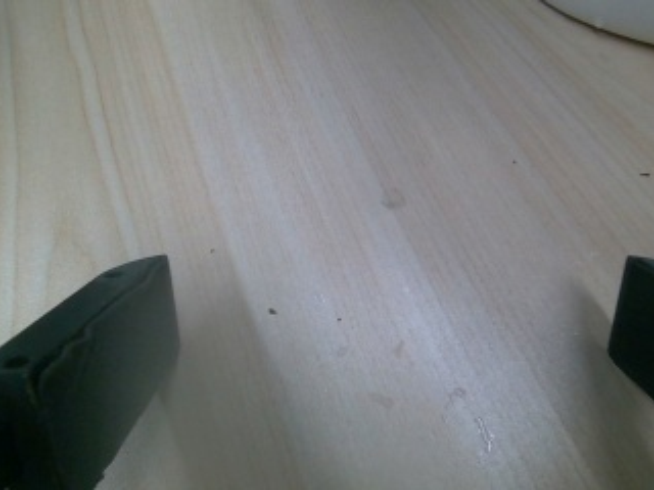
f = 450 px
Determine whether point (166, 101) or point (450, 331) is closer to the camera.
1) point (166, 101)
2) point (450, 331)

2

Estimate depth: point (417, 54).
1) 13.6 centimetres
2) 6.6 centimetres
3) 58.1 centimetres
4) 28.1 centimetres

1

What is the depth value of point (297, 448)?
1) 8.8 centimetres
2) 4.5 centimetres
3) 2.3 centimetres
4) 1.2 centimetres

1

